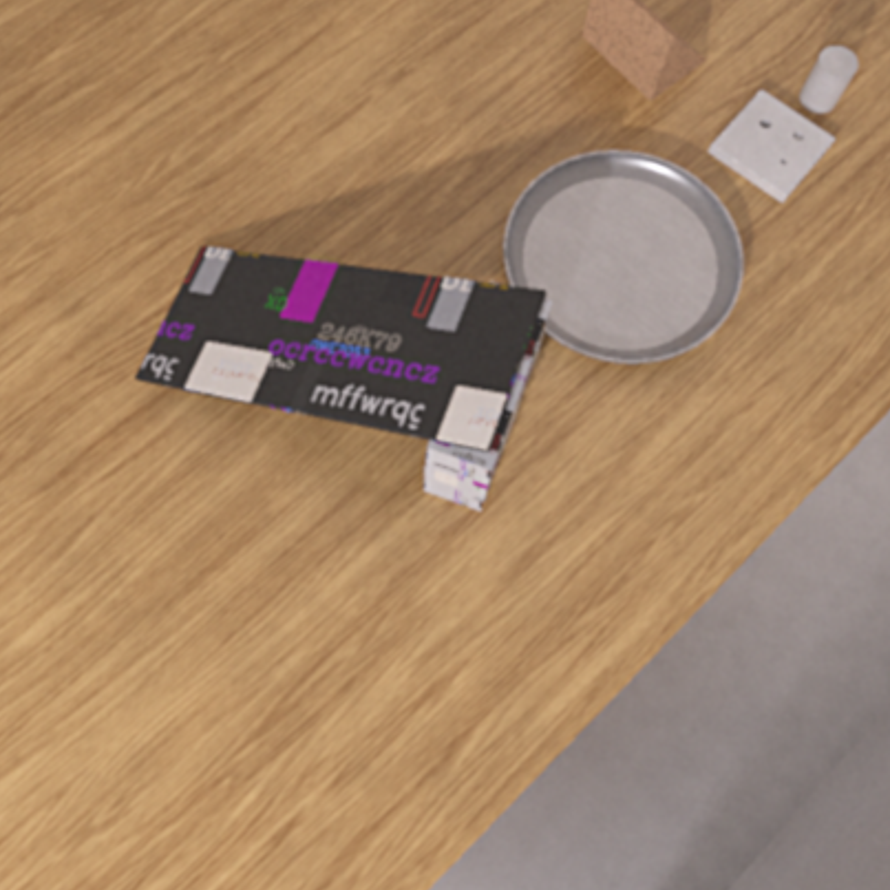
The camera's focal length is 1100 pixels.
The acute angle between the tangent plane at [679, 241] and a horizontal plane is 0 deg.
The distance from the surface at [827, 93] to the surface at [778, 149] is 2.1 inches.
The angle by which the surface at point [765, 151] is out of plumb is 90 deg.
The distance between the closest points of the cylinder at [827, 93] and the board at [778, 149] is 0.6 inches.
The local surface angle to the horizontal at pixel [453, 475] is 90 deg.
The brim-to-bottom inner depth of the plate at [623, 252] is 0.5 inches.
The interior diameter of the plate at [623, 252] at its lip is 6.3 inches.
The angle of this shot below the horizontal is 71 deg.
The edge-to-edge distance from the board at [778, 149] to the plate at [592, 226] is 1.4 inches.
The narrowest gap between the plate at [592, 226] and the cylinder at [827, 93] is 4.6 inches.
